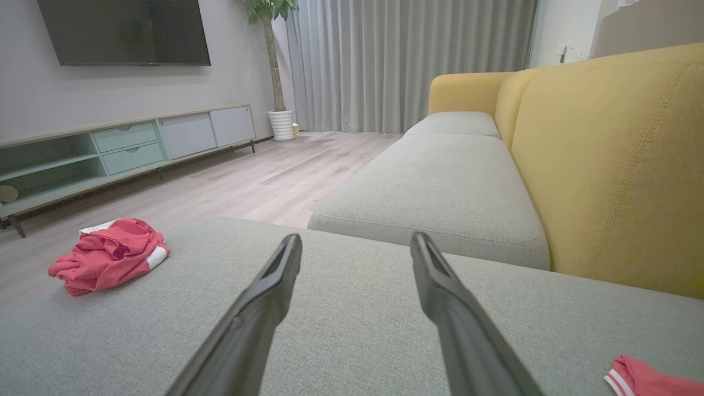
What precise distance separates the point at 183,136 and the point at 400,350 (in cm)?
256.7

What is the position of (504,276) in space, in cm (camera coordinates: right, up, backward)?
(21.7, -7.9, -38.2)

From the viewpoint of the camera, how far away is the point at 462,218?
0.599 m

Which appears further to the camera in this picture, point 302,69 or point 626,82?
point 302,69

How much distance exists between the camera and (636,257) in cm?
41.3

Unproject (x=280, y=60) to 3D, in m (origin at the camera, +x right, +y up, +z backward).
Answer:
(-0.983, 2.198, -3.665)

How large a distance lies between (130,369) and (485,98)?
2884mm

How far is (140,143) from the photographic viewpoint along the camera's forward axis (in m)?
1.928

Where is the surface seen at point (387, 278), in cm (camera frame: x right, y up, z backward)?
(4.9, -8.1, -37.6)

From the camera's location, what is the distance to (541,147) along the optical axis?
31.06 inches

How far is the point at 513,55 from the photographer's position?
295.0cm

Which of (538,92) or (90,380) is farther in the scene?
(538,92)

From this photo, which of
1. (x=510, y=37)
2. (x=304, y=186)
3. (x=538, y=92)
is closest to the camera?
(x=538, y=92)

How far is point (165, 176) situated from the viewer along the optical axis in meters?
2.334

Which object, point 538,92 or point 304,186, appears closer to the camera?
point 538,92

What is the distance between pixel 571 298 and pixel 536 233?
0.268 m

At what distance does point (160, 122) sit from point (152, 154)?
0.257 m

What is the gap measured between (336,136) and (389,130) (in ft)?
2.460

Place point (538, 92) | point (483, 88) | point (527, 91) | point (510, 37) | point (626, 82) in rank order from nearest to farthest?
point (626, 82), point (538, 92), point (527, 91), point (483, 88), point (510, 37)

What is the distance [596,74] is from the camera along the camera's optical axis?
1.785 feet

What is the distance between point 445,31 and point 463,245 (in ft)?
11.444

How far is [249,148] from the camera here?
3.229 m

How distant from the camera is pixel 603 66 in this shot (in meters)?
0.547
